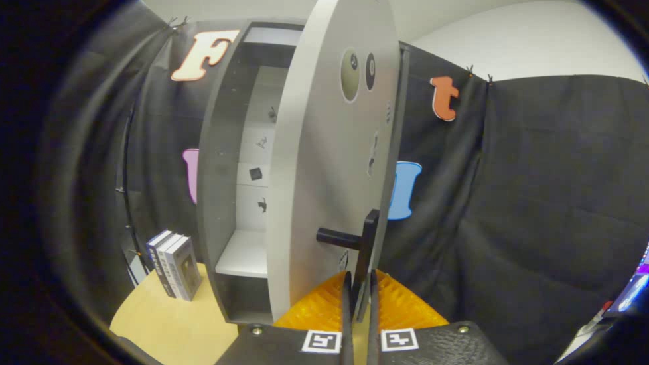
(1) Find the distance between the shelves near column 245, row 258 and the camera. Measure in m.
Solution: It's roughly 0.481 meters from the lens.
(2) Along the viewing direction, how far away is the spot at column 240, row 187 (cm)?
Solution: It's 66.8 centimeters away.
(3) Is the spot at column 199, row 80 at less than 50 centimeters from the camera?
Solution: no
